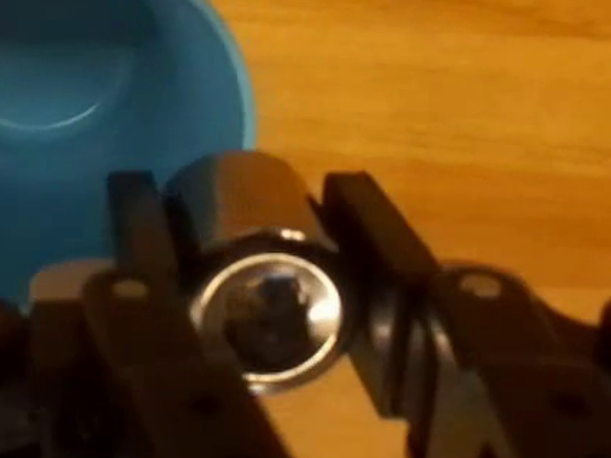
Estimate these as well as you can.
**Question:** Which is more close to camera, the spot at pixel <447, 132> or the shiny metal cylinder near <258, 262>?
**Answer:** the shiny metal cylinder near <258, 262>

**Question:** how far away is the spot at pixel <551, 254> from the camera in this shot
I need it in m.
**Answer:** 0.344 metres

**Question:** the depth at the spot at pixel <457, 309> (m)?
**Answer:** 0.133 metres

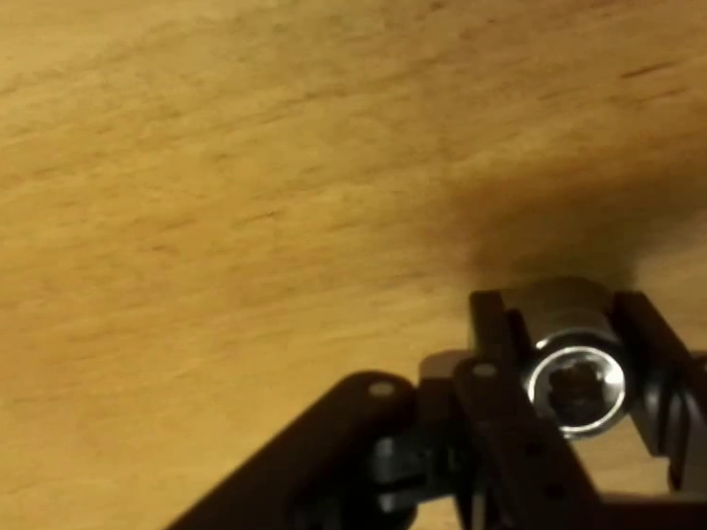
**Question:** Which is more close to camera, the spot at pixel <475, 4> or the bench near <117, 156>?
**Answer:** the spot at pixel <475, 4>

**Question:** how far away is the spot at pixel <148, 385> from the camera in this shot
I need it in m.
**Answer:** 0.209 metres

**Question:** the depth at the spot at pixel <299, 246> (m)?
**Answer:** 0.182 metres

